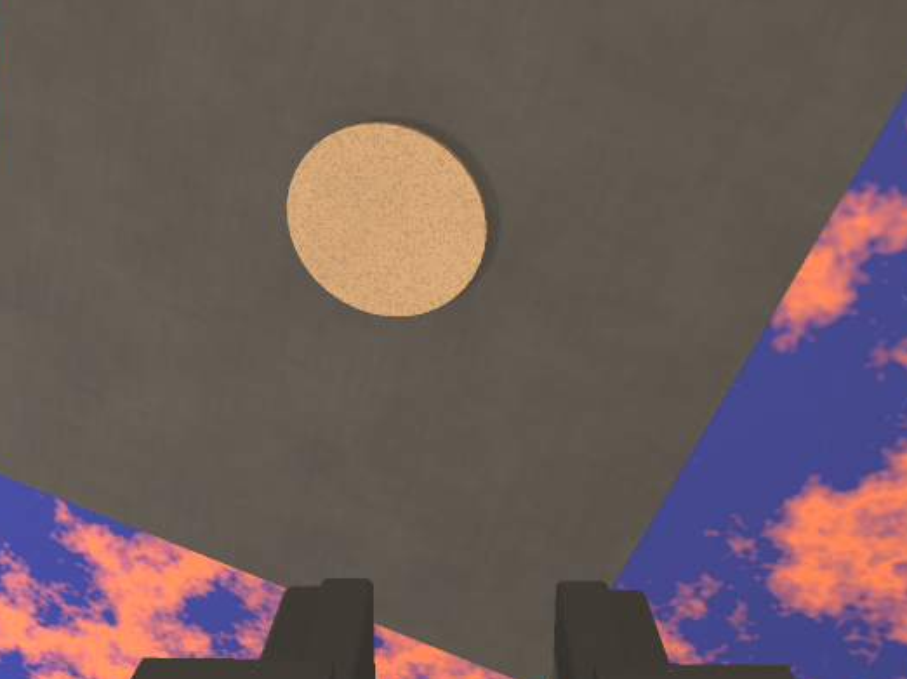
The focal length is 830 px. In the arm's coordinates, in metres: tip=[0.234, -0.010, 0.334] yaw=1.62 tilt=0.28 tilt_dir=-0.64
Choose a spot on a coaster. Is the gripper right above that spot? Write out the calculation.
Coaster: pixel (386, 219)
Where the gripper would land: (577, 148)
Offset right in the picture ≈ -0.088 m
Offset up in the picture ≈ -0.040 m
Picture right, in the arm's axes = (cos(yaw), sin(yaw)) = (cos(1.62), sin(1.62)) = (-0.049, 0.999)
Picture up, in the arm's axes = (-sin(yaw), cos(yaw)) = (-0.999, -0.049)
Move = offset right · picture right + offset up · picture up = -0.088 · (-0.049, 0.999) + (-0.040) · (-0.999, -0.049) = (0.044, -0.086) m
Goal = tip + move = (0.234, -0.010) + (0.044, -0.086) = (0.278, -0.096) m
Distance to move = √(0.044² + (-0.086)²) = 0.097 m
Lined up (within 0.02 m)? 0.097 ≥ 0.02, so no
